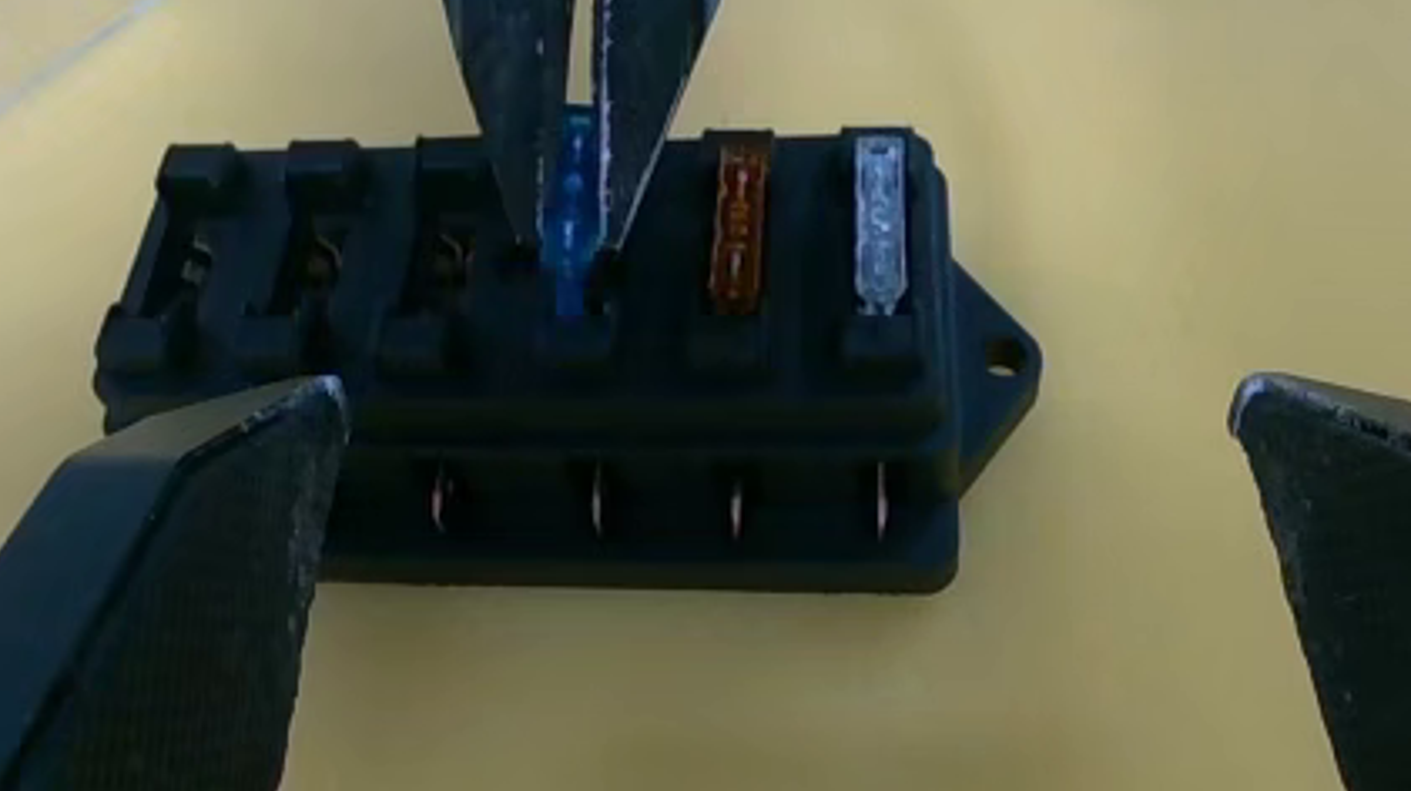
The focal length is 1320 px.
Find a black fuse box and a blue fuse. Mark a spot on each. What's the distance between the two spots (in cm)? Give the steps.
Black fuse box: pixel (621, 440), depth ≈ 13.2 cm
Blue fuse: pixel (571, 206), depth ≈ 13.0 cm
Offset in the image plane ≈ 2.4 cm
Depth offset = 13.2 - 13.0 = 0.2 cm
Distance = sqrt(offset in the image plane^2 + depth offset^2) = sqrt(2.4^2 + 0.2^2) = 2.4 cm
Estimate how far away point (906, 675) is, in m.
0.14
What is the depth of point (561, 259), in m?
0.13
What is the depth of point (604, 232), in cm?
12.9
